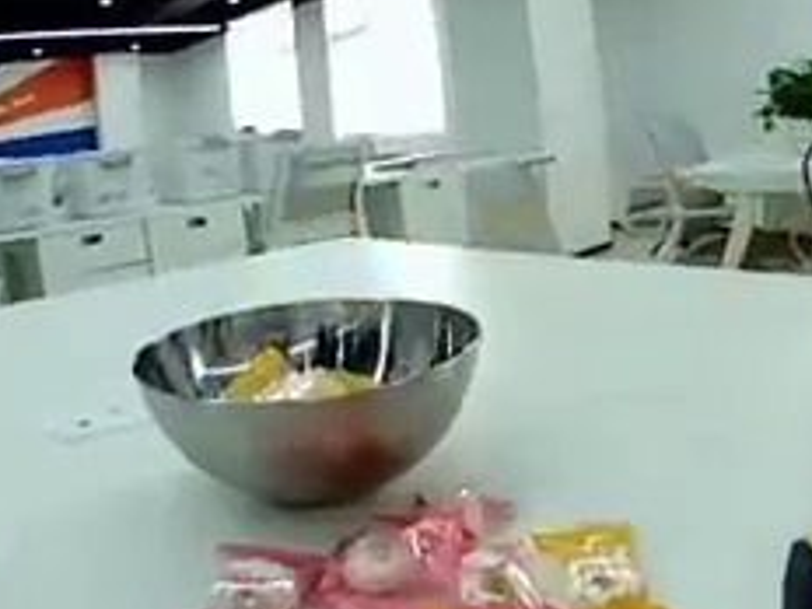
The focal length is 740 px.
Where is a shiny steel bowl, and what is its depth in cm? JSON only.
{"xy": [299, 453], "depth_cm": 33.3}
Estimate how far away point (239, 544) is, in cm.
35.3
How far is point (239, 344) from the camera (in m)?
0.469
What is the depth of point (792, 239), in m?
2.350
